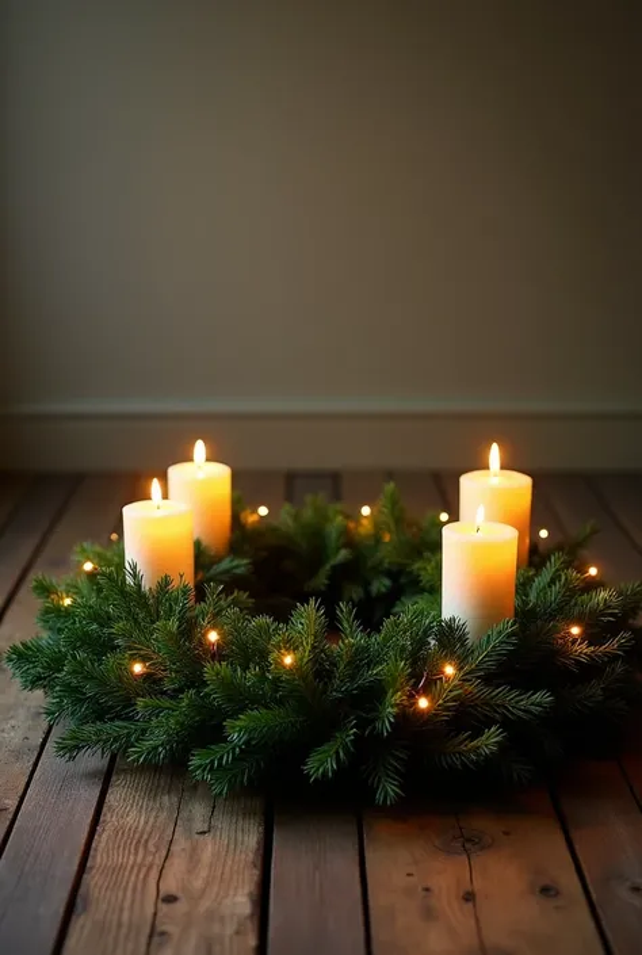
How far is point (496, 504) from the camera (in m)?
2.150
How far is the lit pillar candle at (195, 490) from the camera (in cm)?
226.8
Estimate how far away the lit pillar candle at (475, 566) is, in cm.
185.9
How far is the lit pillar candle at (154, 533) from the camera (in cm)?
200.8
